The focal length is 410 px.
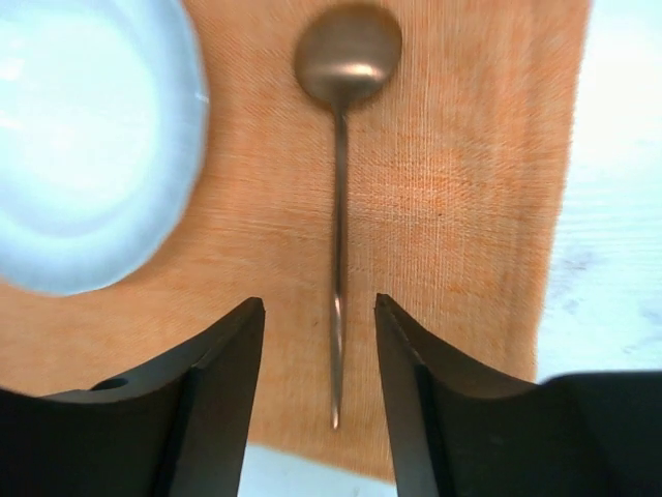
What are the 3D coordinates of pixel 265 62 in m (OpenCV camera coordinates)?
(-0.033, -0.091, 0.197)

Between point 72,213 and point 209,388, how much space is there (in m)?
0.19

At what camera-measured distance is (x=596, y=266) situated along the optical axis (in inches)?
7.16

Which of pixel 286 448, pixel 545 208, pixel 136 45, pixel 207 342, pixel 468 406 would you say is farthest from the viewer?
pixel 286 448

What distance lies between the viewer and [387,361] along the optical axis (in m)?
0.11

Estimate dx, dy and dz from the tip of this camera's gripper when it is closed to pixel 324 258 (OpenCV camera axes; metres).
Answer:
(0.001, -0.016, 0.056)

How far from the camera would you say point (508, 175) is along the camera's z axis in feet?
0.57

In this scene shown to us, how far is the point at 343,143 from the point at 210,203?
79 millimetres

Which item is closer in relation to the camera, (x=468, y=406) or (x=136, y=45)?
(x=468, y=406)

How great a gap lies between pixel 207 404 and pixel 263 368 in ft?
0.48

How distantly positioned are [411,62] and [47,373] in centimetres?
28.9

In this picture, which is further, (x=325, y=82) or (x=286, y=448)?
(x=286, y=448)

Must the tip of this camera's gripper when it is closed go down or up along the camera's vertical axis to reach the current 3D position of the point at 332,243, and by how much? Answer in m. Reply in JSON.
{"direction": "up", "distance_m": 0.023}

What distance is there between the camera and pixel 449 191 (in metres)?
0.18

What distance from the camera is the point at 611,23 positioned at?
0.540 ft

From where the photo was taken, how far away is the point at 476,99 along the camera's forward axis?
0.572 ft

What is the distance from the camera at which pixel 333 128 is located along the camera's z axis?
0.19m

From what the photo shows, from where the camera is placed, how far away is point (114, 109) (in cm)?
21.3

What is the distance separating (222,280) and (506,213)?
5.74 inches

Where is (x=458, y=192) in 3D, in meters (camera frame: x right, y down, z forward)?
(0.057, -0.027, 0.184)

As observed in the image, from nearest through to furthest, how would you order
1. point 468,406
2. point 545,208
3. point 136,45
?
1. point 468,406
2. point 545,208
3. point 136,45

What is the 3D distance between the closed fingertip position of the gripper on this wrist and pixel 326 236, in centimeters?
6.0

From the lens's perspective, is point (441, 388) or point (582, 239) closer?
point (441, 388)

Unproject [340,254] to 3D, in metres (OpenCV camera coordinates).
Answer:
(0.004, 0.001, 0.200)

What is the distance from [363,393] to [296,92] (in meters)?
0.15

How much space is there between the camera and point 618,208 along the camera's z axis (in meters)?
0.18

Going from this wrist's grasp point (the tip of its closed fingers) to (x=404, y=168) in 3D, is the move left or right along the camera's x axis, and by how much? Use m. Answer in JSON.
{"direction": "right", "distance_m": 0.038}
